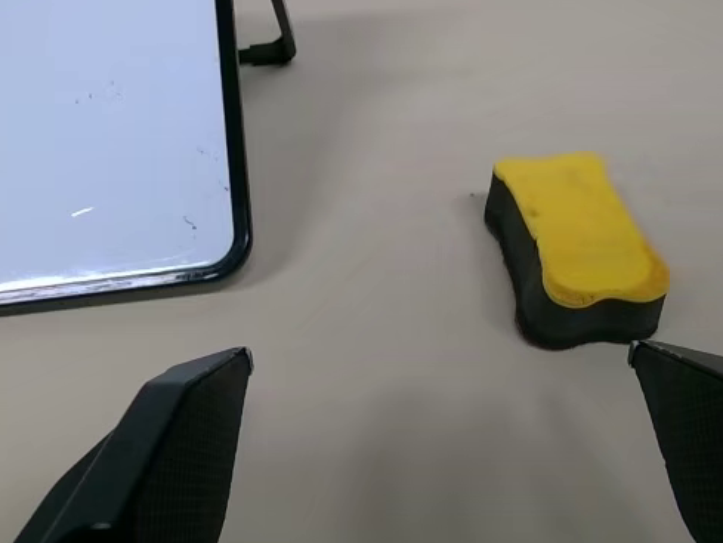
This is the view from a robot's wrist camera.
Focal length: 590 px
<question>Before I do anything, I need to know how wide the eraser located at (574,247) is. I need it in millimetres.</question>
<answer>38 mm</answer>
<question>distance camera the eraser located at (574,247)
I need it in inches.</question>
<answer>6.2 in</answer>
